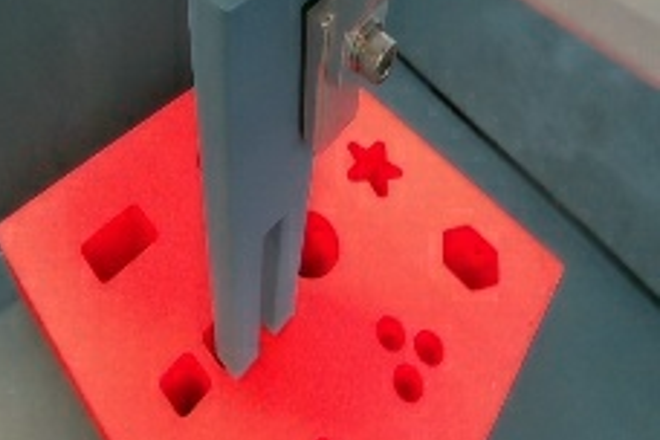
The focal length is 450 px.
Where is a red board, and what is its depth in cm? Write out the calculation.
Pixel: (418, 314)
Edge pixels: (104, 439), (502, 213)
Size in pixels = sqrt((502 - 104)^2 + (439 - 213)^2) = 458 px
Actual size: about 24.0 cm
Depth = focal length * actual size / size in pixels = 450 * 24.0 / 458 = 23.6 cm
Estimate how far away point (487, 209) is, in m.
0.282
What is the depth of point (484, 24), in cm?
39.6
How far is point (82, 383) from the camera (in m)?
0.199
